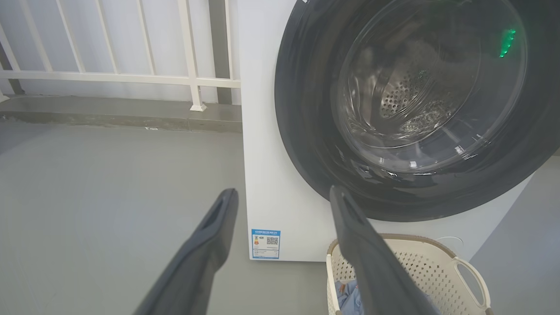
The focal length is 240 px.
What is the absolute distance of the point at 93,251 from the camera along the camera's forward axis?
603 mm

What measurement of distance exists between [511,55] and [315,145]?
32.7 centimetres

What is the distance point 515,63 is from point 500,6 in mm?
91

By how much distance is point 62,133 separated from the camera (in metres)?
1.094

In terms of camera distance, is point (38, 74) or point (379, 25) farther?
point (38, 74)

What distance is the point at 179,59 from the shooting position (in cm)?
104.5

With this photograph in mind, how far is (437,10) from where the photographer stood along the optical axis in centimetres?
31.6

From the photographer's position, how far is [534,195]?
883mm

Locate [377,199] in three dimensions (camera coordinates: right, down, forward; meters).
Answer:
(0.176, 0.078, 0.429)

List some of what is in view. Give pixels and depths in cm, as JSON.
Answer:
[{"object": "white washing machine", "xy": [266, 128], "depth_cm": 39.3}, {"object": "cream basket", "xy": [416, 263], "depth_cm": 53.4}, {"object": "white railing", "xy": [102, 74], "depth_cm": 106.9}]

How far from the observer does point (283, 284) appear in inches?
21.81

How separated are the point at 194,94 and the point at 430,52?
3.149 ft

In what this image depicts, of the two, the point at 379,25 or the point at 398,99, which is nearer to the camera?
the point at 379,25

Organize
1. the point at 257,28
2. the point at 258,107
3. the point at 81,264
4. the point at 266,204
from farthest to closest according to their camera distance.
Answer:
the point at 81,264, the point at 266,204, the point at 258,107, the point at 257,28

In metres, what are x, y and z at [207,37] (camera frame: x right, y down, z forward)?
(-0.298, -0.493, 0.983)

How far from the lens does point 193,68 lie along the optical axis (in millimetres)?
1012

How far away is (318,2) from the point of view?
27.9cm

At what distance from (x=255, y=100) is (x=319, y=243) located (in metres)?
0.353
